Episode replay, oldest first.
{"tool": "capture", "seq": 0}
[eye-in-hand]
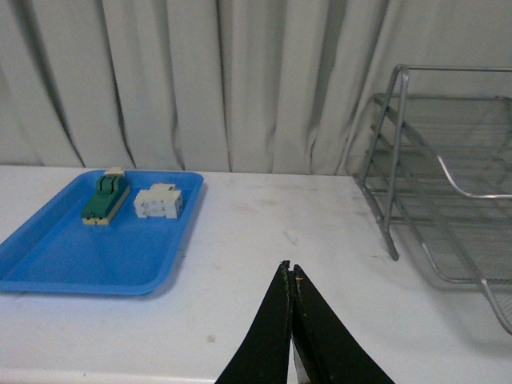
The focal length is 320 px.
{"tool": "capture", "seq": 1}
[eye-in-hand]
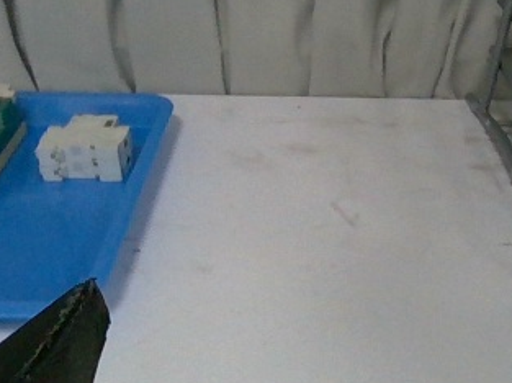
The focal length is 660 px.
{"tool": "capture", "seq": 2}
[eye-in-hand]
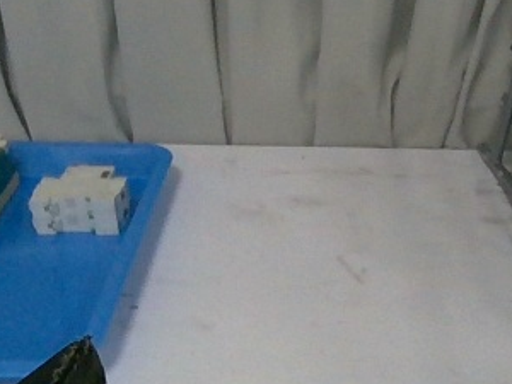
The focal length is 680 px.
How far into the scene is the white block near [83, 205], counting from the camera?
0.581 m
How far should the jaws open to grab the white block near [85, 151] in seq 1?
0.084 m
